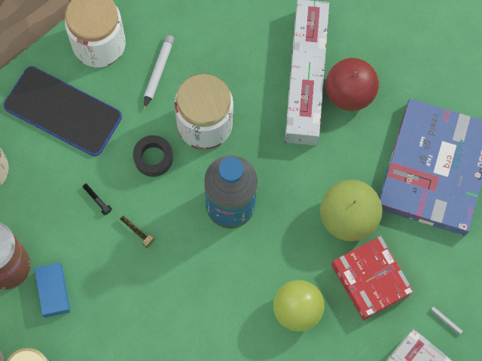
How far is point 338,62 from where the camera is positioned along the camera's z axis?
1501 millimetres

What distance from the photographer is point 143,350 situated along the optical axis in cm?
143.2

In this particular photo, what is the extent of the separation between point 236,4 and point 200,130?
0.25 metres

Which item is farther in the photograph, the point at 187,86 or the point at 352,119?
the point at 352,119

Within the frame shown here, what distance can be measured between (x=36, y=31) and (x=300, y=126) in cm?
108.4

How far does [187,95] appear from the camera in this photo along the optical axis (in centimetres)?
142.7

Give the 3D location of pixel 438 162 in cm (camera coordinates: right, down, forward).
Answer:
(27.1, -2.5, 148.9)

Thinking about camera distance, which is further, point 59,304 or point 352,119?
point 352,119

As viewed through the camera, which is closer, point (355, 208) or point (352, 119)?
point (355, 208)

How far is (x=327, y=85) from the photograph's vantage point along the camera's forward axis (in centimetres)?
149.9

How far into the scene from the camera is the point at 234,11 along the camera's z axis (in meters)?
1.58

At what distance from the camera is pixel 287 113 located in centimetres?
151.5

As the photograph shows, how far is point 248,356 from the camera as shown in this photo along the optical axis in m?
1.43

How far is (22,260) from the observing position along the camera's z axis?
1.41 m

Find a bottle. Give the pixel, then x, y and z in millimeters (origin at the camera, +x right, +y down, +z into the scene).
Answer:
(230, 191), at (-13, 14, 1358)

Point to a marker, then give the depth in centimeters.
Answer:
(158, 69), 153.6 centimeters

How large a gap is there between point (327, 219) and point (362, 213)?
0.05 m

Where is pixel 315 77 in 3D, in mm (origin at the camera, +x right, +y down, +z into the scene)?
(103, -144, 1507)

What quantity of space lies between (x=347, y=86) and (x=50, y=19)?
43.64 inches
